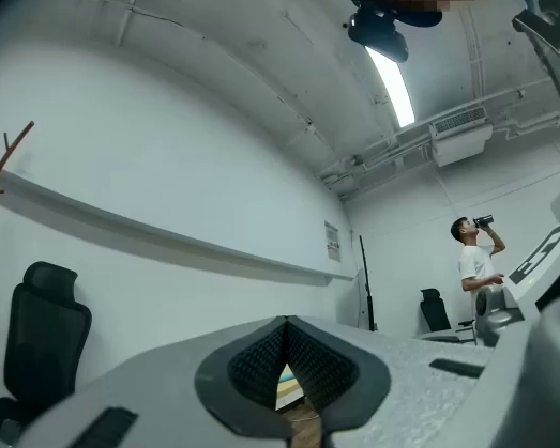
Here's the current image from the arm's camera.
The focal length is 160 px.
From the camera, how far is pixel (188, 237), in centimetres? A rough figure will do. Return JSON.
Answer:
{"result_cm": 95}
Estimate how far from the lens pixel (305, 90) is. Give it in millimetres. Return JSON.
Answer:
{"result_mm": 1727}
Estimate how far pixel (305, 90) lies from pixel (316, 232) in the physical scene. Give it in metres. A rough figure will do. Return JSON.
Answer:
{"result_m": 1.84}
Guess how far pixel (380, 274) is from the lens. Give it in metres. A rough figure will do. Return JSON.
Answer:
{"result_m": 2.30}
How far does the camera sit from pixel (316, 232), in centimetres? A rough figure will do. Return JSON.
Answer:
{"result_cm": 207}
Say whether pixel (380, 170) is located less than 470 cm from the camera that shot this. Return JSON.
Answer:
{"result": true}
